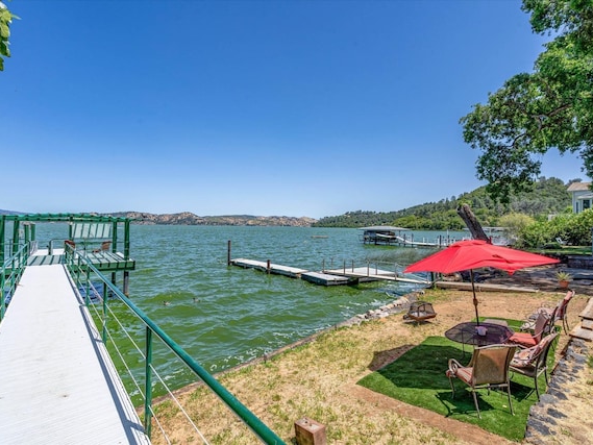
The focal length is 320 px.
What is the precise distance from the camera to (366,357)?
257 inches

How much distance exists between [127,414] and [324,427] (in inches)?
80.0

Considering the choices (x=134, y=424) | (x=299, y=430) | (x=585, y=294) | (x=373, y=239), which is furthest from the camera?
(x=373, y=239)

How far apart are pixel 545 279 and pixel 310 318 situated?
1090cm

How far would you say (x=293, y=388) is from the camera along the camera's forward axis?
546 cm

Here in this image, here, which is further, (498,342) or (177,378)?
(177,378)

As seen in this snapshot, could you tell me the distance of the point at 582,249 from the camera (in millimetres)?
24618

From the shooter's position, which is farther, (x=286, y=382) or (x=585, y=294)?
(x=585, y=294)

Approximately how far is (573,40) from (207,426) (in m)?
17.5

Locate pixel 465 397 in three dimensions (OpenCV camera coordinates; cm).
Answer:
(244, 253, 466)

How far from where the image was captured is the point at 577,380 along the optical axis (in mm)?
4739

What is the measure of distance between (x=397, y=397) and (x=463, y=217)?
15494mm

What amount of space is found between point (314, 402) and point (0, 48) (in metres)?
5.12

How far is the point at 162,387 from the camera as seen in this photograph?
7076 mm

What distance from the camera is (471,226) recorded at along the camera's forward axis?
18064mm

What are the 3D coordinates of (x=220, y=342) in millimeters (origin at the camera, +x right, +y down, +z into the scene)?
(-2398, 3775, 10199)

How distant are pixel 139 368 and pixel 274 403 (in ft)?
15.8

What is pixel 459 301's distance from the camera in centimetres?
1110

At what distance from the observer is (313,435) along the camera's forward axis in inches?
138

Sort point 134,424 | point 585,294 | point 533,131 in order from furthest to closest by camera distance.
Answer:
1. point 533,131
2. point 585,294
3. point 134,424

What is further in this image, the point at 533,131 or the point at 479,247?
the point at 533,131

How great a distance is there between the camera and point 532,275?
15.9 meters

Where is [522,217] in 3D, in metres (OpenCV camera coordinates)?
(25.64, -0.59, 36.57)
